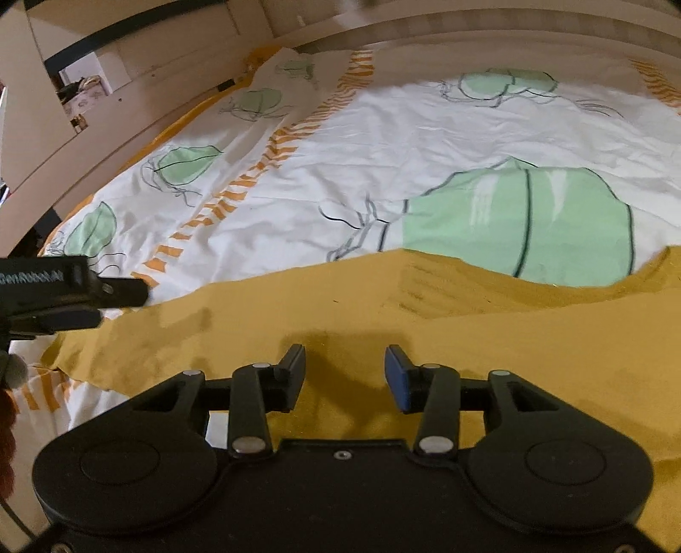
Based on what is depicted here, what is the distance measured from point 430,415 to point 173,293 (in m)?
0.312

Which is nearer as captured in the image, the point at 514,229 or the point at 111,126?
the point at 514,229

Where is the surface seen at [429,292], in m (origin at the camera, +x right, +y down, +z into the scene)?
(0.059, 0.009, 0.215)

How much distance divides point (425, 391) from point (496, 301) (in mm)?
124

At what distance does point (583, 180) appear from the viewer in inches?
8.40

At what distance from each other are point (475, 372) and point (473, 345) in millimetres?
19

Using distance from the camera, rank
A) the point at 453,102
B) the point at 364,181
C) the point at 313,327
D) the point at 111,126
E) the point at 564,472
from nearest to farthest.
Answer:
the point at 564,472, the point at 313,327, the point at 364,181, the point at 453,102, the point at 111,126

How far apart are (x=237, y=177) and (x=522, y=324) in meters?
0.483

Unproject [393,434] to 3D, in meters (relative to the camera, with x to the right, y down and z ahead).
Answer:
(0.025, 0.079, 0.147)

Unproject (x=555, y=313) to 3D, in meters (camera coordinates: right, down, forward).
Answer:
(0.129, 0.021, 0.163)

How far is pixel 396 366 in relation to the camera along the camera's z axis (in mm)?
108

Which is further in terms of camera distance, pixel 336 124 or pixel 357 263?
pixel 336 124

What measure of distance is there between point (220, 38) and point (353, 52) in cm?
45.7

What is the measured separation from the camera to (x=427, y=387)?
94 millimetres

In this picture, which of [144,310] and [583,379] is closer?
[583,379]

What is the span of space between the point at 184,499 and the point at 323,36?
116.9cm

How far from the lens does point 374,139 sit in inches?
16.99

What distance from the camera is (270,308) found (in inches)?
9.48

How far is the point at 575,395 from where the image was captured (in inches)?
4.82

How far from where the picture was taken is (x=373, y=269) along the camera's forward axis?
245mm

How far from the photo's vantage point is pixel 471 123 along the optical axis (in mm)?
393

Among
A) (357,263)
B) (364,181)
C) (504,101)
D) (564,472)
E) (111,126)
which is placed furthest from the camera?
(111,126)

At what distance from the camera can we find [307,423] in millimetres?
166
